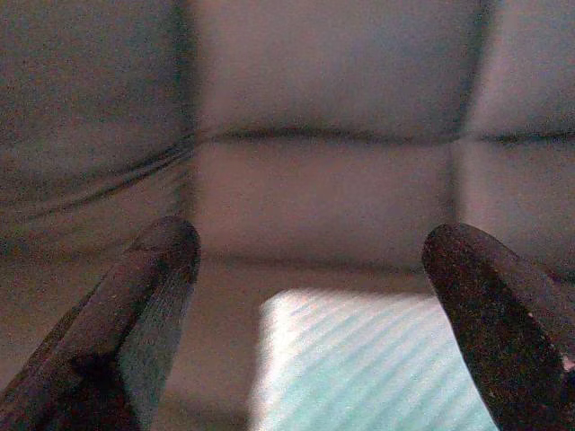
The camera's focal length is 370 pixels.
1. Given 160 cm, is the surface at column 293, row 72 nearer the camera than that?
Yes
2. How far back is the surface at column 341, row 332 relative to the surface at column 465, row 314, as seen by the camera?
34.3 cm
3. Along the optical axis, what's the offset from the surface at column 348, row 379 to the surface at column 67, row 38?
20.0 cm
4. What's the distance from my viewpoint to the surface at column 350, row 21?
59.1 cm
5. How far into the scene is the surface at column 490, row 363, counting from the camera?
7.4 cm
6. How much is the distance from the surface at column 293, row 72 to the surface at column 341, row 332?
44.1 cm
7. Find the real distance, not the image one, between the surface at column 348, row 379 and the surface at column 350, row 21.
53.6 cm
